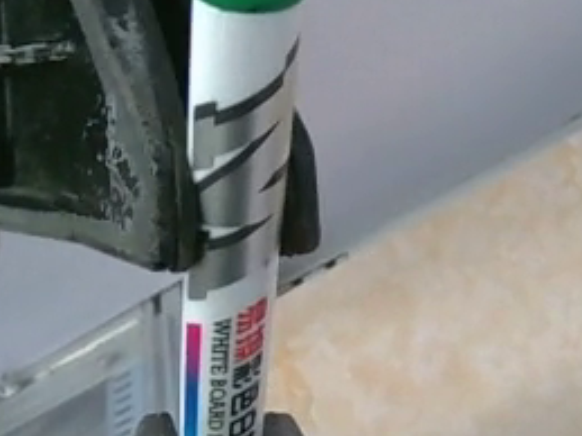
Would the spot at pixel (333, 228) be farther from the viewpoint than the spot at pixel (192, 180)? Return a boolean.
Answer:
true
How far is it from the spot at pixel (192, 180) over to the spot at pixel (333, 228) in cm?
Answer:
66.2 centimetres
Is the spot at pixel (120, 223) less than 8.4 centimetres from the camera? Return a boolean.
Answer:
false
Find out if the spot at pixel (162, 3) is farther than 6 centimetres from the camera
Return a boolean.
Answer:
true
